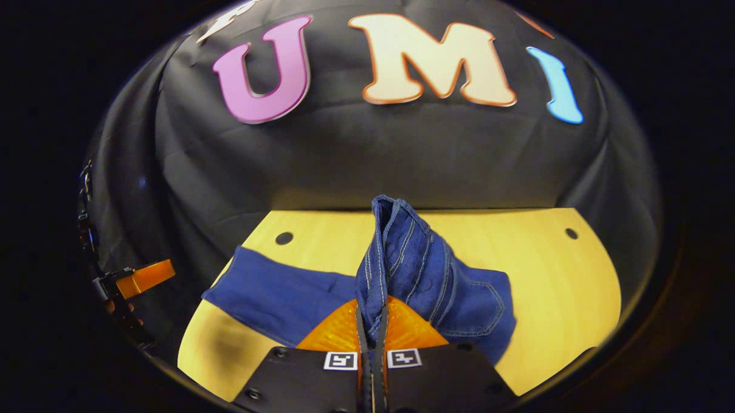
### From the camera, how far is the jeans at 320,294?
about 0.217 m

### Find the distance between point 486,255 and the camera.
about 0.245 m

### What's the camera's distance to point 427,193?
about 0.342 m

### Say which is nearer to the lens: point 504,228 or point 273,207.
point 504,228

